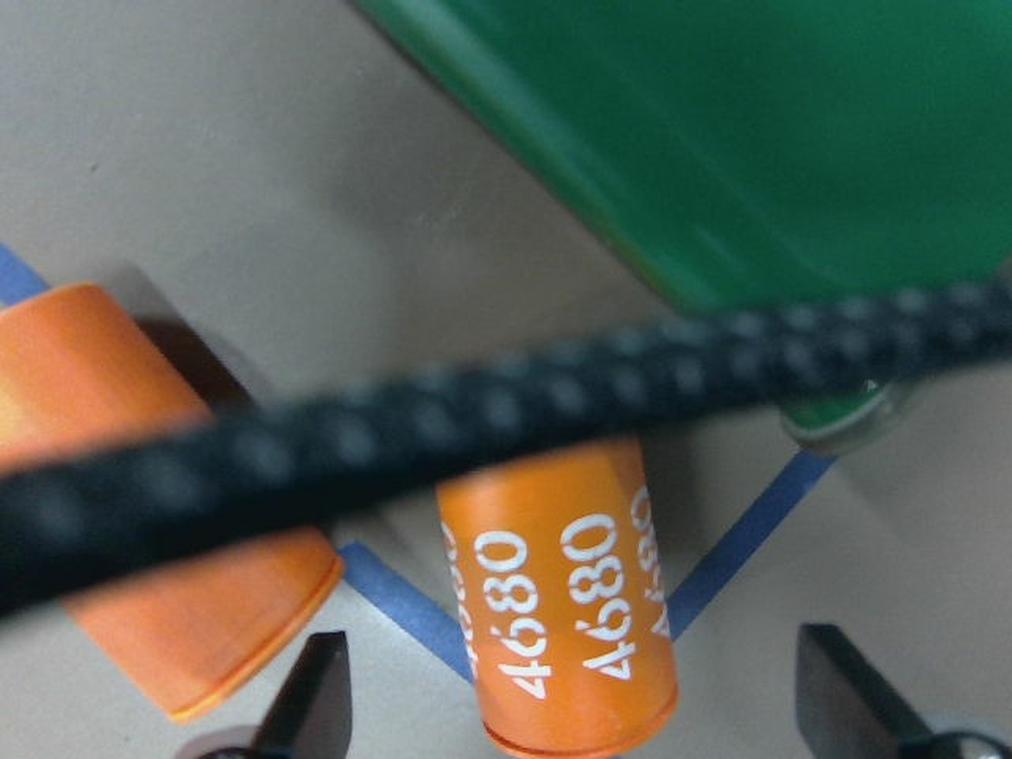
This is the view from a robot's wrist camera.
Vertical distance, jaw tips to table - 0.04 m
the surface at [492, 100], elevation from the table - 0.06 m
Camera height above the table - 0.19 m
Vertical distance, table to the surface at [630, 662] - 0.05 m
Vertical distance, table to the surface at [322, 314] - 0.00 m
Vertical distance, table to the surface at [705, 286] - 0.07 m
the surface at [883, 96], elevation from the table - 0.07 m
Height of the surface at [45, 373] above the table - 0.04 m
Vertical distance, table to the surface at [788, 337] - 0.07 m
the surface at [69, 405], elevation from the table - 0.04 m
